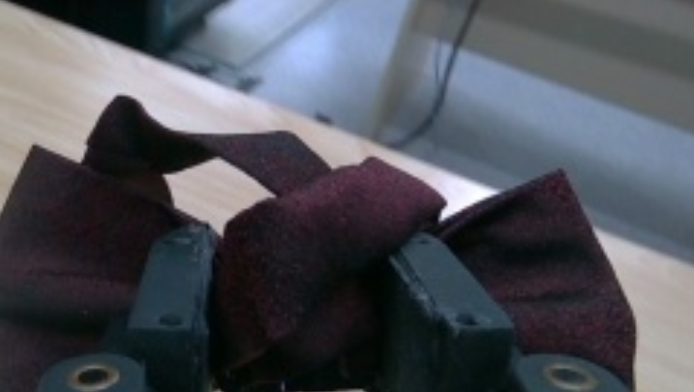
The range from the camera to pixel column 410, row 4 is 1.52 m.
Pixel column 672, row 68 sits 1.44 m from the camera.
Taking depth into account, pixel column 602, row 166 and pixel column 410, row 4 are 0.80 m apart.
Along the camera's viewing axis, pixel column 602, row 166 is 1.95 m out.
Along the camera's viewing axis, pixel column 497, row 143 is 1.92 m out.
The distance from the camera to pixel column 265, row 33 is 2.08 m.
